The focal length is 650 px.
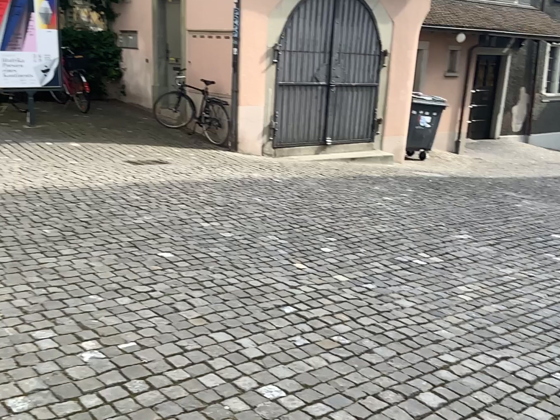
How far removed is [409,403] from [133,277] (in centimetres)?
199

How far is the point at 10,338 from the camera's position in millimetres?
3064

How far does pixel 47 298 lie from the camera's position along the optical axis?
3588 millimetres

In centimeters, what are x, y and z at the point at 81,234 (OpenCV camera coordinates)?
(-149, 18, 493)

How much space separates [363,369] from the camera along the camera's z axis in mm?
3089

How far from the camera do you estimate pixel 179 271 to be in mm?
4269

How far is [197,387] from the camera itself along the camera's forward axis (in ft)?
9.04

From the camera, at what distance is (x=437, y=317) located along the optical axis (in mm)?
3911

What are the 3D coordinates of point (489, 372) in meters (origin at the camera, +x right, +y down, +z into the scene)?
(1.04, 0.80, 3.19)

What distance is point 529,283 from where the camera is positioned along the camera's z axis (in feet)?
16.0

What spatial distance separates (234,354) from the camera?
123 inches

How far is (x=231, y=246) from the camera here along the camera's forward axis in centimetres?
499

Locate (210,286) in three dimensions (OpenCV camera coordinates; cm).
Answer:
(-43, 47, 403)

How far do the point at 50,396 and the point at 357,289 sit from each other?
2.23 metres
